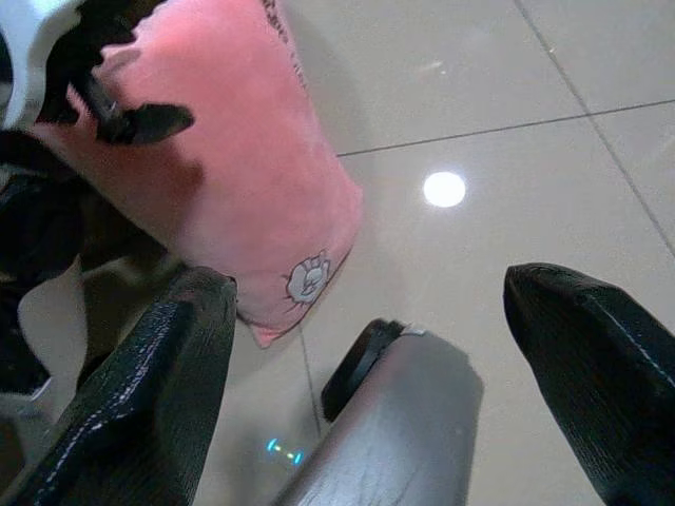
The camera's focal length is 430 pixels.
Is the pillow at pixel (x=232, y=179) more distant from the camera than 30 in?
no

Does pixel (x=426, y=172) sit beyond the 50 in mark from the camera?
no

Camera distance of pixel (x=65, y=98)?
8.2 in

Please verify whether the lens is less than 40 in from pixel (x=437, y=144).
yes

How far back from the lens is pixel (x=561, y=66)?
28.9 in

